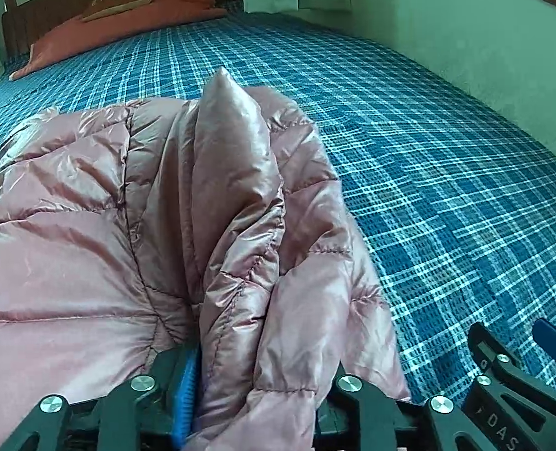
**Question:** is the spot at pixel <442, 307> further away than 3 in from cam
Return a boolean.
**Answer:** true

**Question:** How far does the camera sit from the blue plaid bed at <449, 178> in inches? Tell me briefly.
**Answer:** Maybe 11.7 in.

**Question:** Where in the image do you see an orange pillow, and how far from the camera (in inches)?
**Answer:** <130, 24>, 37.8 in

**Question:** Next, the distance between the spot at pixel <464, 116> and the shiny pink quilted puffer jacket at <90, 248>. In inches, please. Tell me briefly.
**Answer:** Close to 21.0 in.

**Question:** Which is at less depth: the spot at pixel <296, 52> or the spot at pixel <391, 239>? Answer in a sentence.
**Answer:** Pretty sure it's the spot at pixel <391, 239>.

